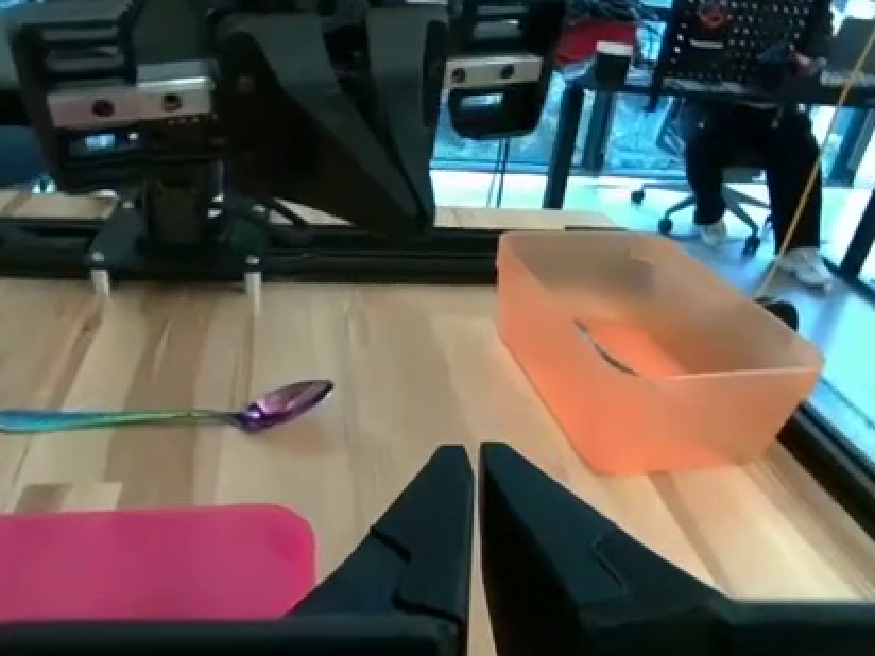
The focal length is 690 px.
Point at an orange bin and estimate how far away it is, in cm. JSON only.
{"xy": [695, 385], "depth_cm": 32.6}
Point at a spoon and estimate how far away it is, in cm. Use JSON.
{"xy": [289, 400], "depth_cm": 37.6}
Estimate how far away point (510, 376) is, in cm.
44.1
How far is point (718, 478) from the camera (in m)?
0.368
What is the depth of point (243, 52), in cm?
20.2
